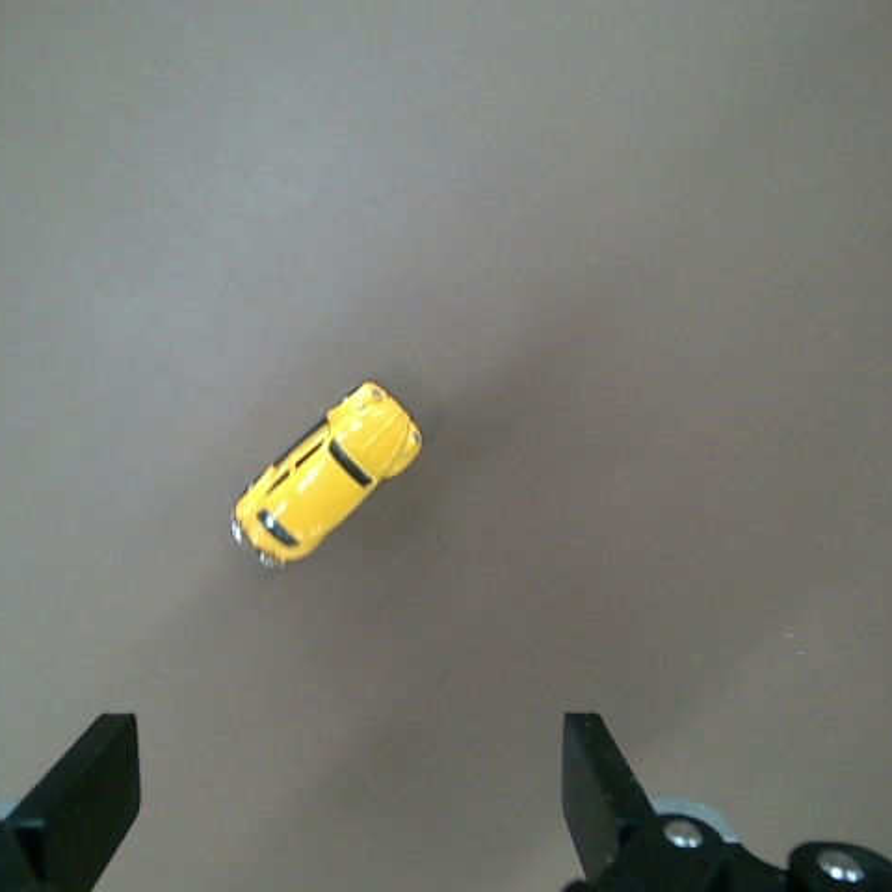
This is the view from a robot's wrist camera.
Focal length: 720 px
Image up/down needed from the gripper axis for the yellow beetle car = up
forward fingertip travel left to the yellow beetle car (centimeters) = 20.9
